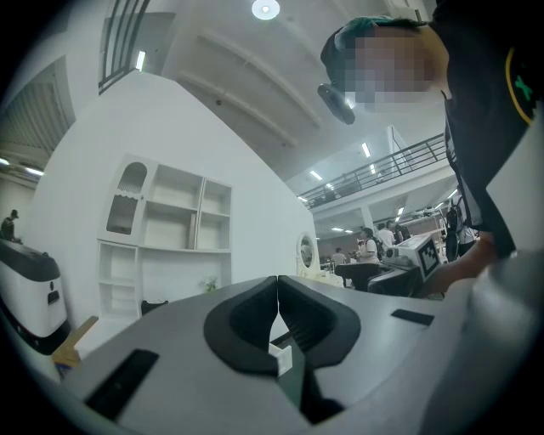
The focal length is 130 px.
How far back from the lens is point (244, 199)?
About 1.56 m
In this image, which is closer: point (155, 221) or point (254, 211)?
Point (155, 221)
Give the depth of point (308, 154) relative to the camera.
About 4.72 m
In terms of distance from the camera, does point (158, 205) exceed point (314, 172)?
No
